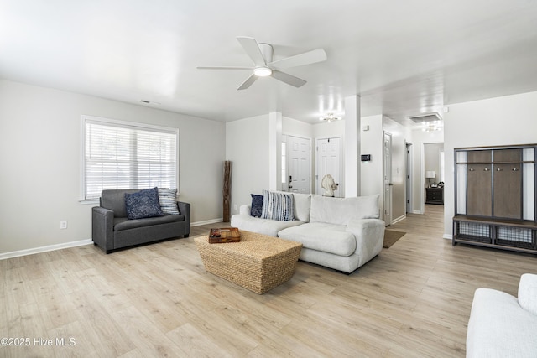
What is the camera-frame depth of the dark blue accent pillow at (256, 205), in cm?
433.6
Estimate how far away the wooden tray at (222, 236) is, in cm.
295.3
